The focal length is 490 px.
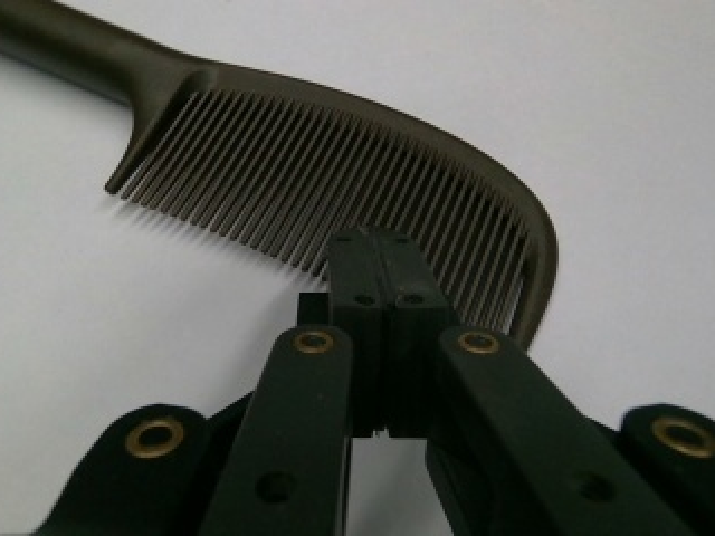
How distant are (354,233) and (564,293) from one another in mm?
55

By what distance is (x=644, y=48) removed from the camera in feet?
0.521

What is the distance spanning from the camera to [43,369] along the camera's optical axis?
0.103 meters

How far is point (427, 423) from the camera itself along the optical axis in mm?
78

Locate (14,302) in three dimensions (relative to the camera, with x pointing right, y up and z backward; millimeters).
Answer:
(-80, -8, -109)

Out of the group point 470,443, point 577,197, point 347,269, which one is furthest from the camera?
point 577,197

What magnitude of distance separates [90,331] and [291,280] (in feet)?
0.155

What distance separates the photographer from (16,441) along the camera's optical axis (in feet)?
0.315

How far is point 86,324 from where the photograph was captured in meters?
0.108

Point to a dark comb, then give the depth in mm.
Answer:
(331, 177), 120 mm

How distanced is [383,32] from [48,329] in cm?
12.8

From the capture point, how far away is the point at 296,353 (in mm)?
65

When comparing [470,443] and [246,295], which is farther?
[246,295]

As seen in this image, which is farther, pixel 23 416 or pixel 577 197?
pixel 577 197

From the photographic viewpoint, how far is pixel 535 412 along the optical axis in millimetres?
57

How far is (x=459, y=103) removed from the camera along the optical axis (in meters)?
0.144

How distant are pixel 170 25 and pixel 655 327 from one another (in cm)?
16.2

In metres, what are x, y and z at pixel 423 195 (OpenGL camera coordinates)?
(0.016, 0.018, -0.119)
